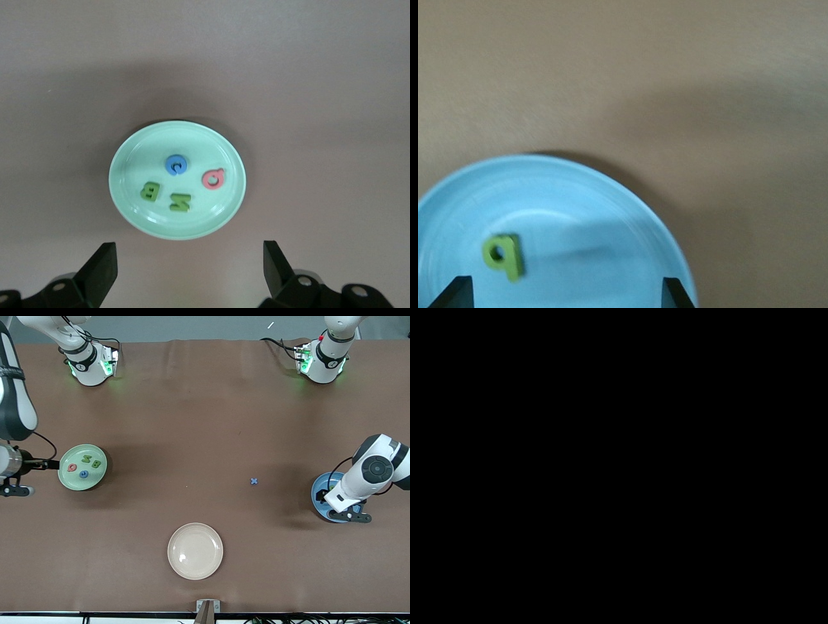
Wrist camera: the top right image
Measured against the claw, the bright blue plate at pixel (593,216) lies right.
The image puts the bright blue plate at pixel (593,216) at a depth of 21 cm.
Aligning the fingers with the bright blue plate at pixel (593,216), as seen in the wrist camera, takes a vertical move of 3 cm up.
